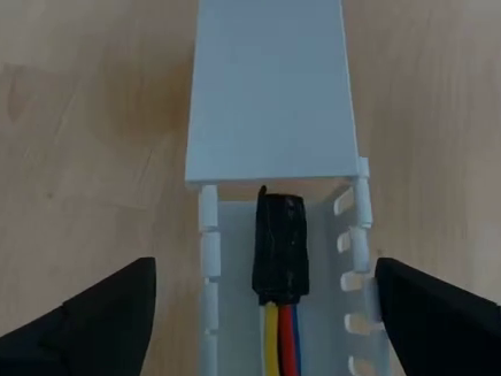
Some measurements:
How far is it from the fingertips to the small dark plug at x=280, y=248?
0.9 centimeters
